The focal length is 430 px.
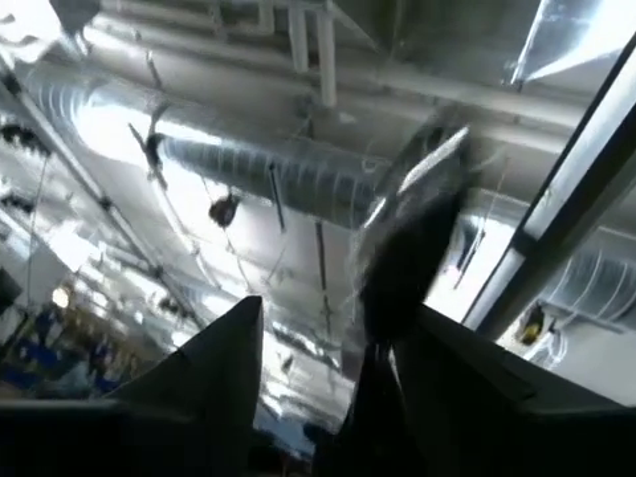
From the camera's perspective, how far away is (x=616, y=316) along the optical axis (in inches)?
87.03

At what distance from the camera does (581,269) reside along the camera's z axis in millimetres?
2161

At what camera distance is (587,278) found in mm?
2160

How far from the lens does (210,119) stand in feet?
8.17

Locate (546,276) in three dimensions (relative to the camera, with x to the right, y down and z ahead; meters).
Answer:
(0.907, 0.151, 1.753)

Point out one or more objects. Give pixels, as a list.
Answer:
- dark blurred spoon (410, 239)

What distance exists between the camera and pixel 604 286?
84.29 inches

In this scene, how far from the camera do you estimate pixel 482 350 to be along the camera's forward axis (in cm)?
7.6

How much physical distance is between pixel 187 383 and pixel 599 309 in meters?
2.62

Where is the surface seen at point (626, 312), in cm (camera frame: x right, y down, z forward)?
(151.0, 36.2, 217.5)

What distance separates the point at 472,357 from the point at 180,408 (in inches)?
1.95

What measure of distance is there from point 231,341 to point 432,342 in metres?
0.04

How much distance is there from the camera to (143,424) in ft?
0.12

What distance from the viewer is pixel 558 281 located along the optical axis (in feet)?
7.30
